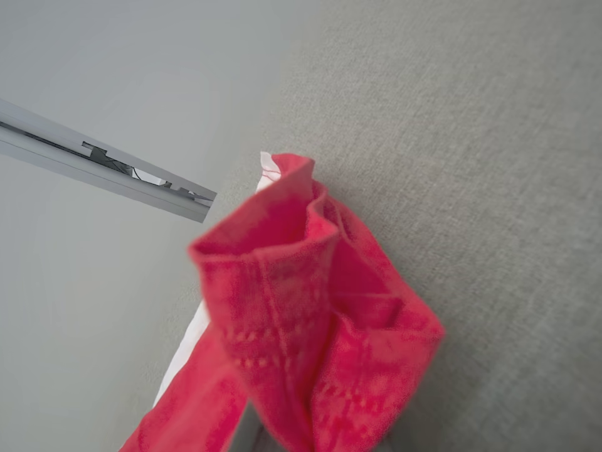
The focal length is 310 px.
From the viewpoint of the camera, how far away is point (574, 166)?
67 millimetres

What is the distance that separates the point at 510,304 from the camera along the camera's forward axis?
2.71 inches

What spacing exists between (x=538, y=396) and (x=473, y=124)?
74mm

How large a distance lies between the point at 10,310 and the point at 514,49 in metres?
0.775

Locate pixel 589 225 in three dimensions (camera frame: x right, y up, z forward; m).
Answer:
(0.064, 0.000, 0.063)

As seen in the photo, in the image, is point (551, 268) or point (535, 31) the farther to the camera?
point (535, 31)

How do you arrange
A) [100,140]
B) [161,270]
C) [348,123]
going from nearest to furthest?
[348,123], [100,140], [161,270]

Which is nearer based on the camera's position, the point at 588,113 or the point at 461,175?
the point at 588,113

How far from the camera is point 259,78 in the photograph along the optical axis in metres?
0.583

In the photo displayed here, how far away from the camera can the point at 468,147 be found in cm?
9.0

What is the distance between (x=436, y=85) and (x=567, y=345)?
90mm

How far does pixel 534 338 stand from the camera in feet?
0.205

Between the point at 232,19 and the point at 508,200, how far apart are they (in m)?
0.585

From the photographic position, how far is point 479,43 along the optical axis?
0.332 ft

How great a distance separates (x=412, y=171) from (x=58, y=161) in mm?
602

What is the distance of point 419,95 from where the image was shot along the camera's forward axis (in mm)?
115

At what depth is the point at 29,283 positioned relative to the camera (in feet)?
1.824

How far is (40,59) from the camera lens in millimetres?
468

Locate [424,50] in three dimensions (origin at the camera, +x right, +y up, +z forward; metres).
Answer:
(0.048, 0.068, 0.122)

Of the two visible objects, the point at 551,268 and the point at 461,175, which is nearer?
the point at 551,268

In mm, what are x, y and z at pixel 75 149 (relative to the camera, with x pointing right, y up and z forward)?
(-366, 124, 526)

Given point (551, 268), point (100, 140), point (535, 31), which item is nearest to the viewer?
point (551, 268)

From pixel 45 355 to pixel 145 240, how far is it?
0.305 metres
